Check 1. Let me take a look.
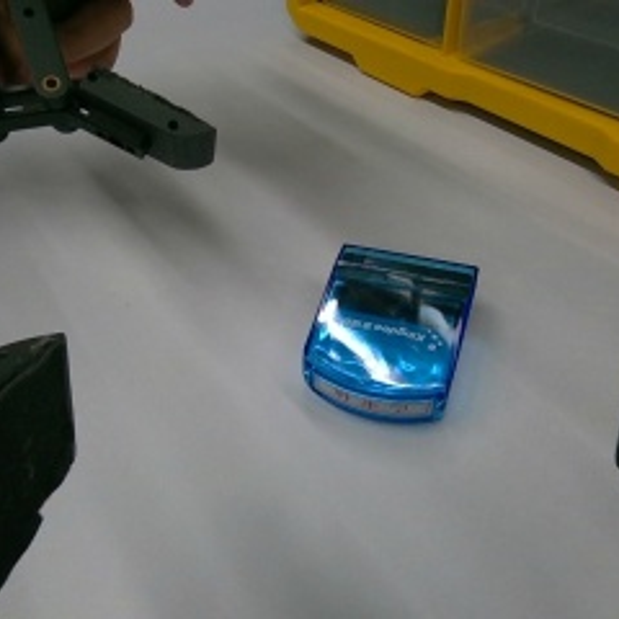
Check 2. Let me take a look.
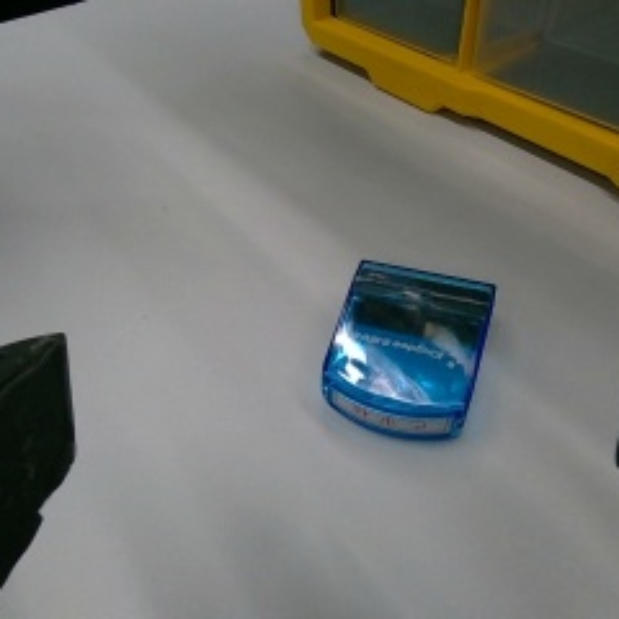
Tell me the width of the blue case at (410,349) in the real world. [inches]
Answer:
1.9
